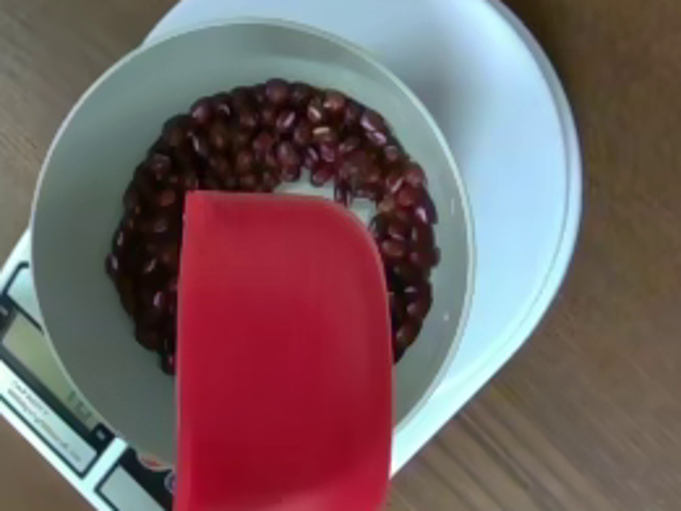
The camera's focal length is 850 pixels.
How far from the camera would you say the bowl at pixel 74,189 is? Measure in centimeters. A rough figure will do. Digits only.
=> 24
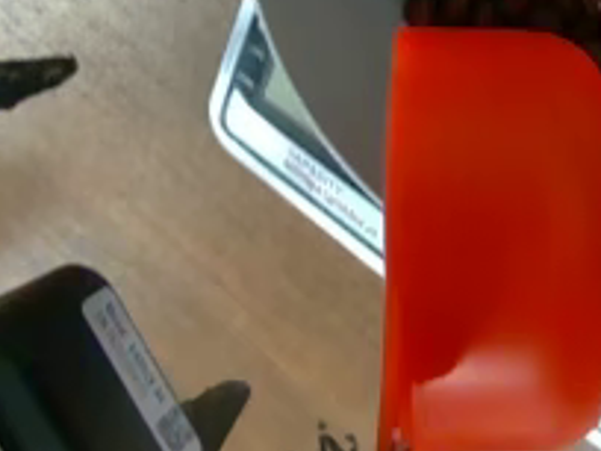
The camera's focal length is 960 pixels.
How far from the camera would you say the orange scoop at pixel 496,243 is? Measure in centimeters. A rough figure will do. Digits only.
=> 10
